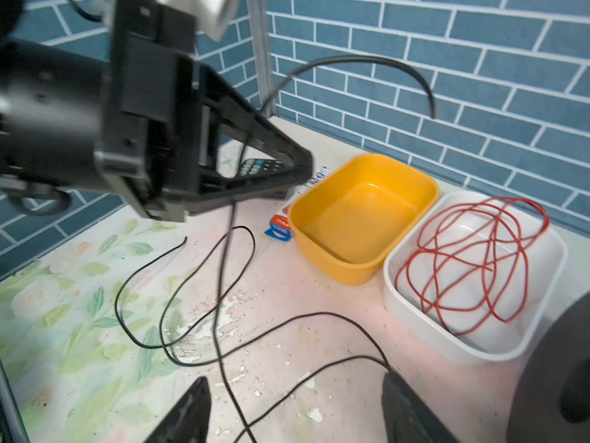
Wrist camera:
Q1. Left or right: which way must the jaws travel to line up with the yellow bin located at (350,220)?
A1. For the yellow bin located at (350,220), it's right.

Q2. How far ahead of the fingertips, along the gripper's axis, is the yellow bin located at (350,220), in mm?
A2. Something like 383 mm.

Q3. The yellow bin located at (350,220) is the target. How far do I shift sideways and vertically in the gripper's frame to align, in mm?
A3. It's 111 mm to the right and 106 mm down.

